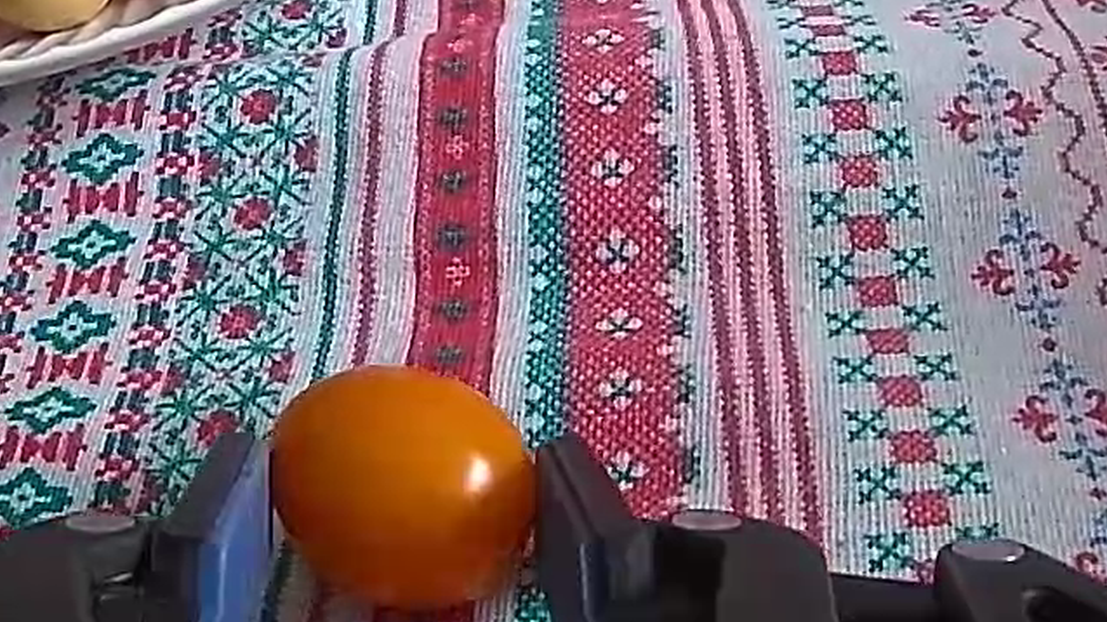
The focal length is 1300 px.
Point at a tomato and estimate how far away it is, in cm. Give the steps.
Pixel: (404, 483)
Edges: (403, 367), (403, 612)
Size in the image = 612 - 367 = 245 px
True size ≈ 2.8 cm
Distance = focal length * true size / size in the image = 1300 * 2.8 / 245 = 14.9 cm
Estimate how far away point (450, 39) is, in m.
0.240
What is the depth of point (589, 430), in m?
0.184
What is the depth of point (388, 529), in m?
0.135
